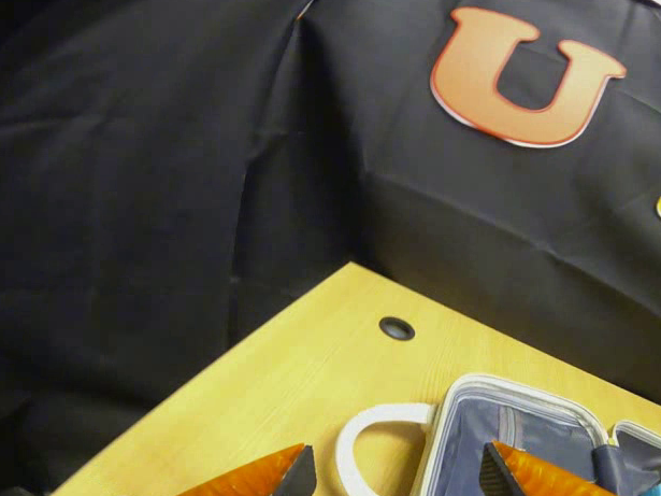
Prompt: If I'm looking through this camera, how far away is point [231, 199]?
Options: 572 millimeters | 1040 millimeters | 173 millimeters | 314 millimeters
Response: 572 millimeters

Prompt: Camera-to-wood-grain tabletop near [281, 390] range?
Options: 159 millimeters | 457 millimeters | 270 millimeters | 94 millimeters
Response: 270 millimeters

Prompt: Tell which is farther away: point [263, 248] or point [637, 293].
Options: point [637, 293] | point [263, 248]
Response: point [263, 248]

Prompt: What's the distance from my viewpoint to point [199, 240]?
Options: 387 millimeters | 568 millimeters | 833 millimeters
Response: 568 millimeters

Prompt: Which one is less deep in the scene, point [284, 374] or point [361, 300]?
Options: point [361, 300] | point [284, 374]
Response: point [284, 374]

